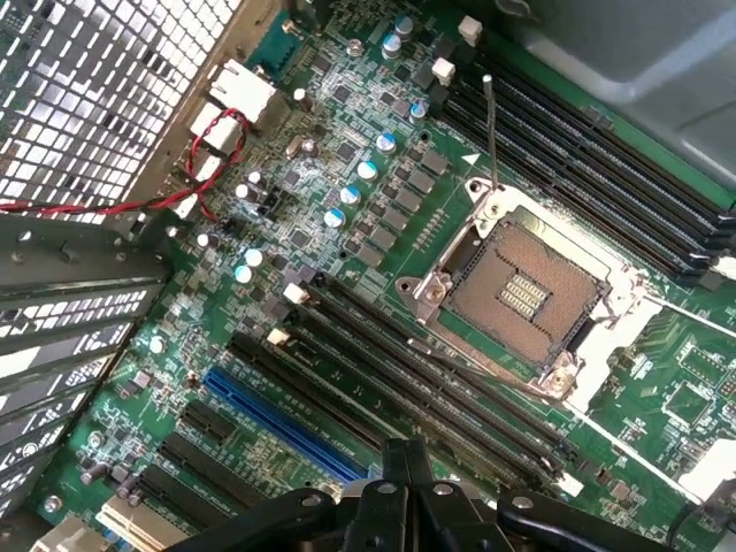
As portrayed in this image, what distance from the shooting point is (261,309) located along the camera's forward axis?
219 mm

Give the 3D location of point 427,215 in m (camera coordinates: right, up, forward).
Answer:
(0.028, 0.031, 0.212)

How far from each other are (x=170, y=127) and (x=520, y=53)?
0.515 feet

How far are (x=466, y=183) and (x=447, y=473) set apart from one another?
13.7 centimetres

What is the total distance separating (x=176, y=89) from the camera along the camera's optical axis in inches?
6.78

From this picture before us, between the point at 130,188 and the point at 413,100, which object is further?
the point at 413,100

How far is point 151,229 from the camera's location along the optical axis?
210 millimetres

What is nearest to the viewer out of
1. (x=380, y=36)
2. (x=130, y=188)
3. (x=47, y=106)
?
(x=47, y=106)

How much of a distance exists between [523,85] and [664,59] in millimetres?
55

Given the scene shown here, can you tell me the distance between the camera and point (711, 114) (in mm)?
172

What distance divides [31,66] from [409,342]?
0.17 m

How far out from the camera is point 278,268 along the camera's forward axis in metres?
0.22

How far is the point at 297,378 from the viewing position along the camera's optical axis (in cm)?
21.1

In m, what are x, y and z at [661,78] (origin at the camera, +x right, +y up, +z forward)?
(0.113, 0.078, 0.172)

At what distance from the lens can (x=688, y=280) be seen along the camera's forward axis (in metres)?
0.20

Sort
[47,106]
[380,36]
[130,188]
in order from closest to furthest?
[47,106] → [130,188] → [380,36]

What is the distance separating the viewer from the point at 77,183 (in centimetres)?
15.6

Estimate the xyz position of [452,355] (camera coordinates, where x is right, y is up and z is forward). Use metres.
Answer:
(0.041, -0.035, 0.215)

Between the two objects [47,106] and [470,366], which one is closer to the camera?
[47,106]

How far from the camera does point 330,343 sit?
8.36 inches

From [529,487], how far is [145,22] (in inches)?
9.47

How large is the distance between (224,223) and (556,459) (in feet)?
0.61
